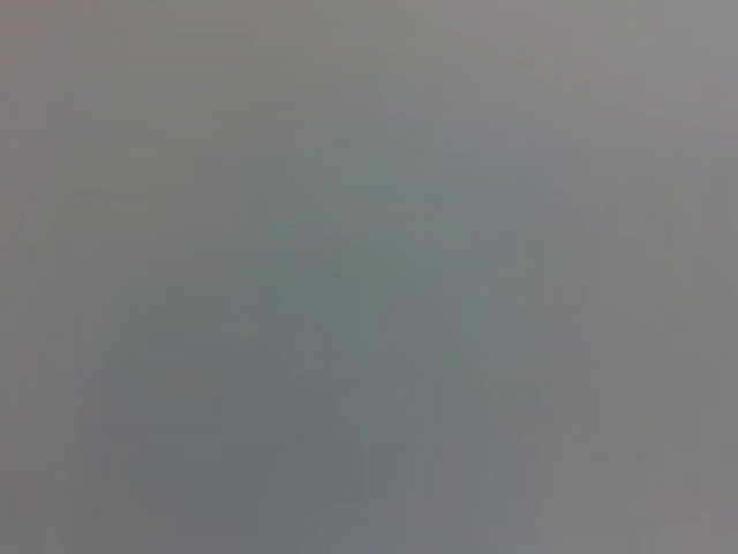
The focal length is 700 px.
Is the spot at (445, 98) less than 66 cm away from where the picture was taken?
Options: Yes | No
Yes
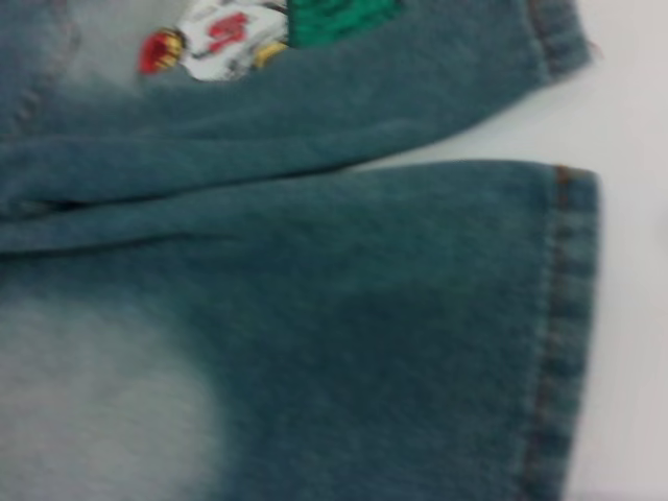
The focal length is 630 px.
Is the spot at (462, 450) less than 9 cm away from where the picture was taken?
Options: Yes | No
No
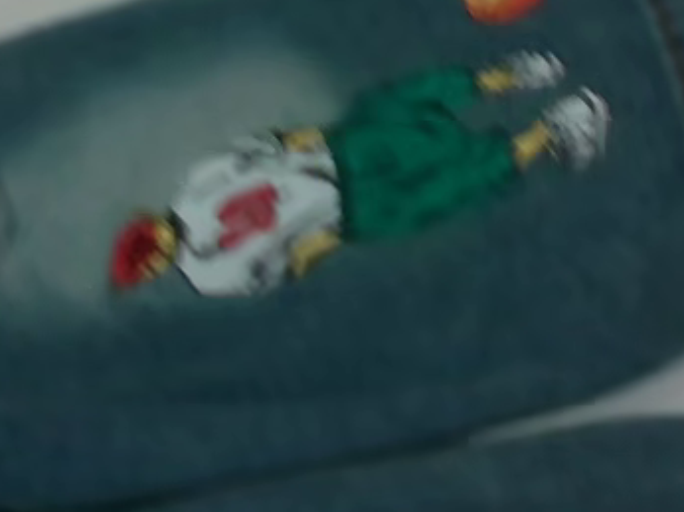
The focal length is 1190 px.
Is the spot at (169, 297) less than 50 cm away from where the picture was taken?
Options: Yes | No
Yes
